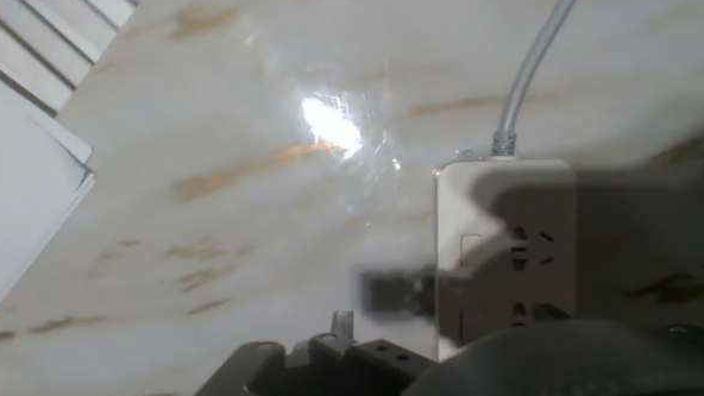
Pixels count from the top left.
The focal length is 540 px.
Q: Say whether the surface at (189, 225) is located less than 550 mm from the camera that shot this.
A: Yes
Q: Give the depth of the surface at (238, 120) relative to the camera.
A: Approximately 32.9 cm
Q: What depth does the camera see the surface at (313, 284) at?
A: Approximately 33.3 cm
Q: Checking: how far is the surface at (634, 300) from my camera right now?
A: Approximately 32.1 cm
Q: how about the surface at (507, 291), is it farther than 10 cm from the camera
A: Yes
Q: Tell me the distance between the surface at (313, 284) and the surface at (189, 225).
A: Approximately 8.5 cm
